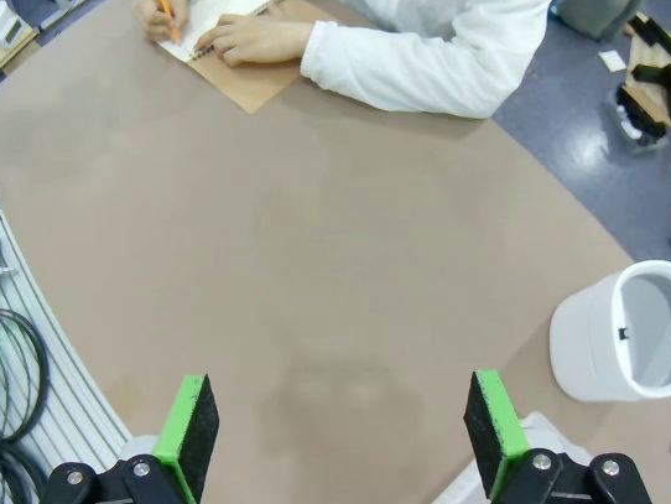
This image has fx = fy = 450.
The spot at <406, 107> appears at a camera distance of 55 centimetres.
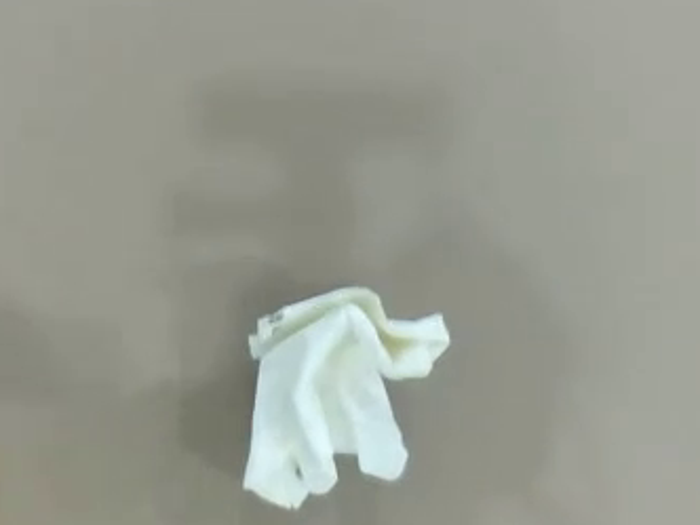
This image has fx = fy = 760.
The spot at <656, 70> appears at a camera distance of 25 centimetres.
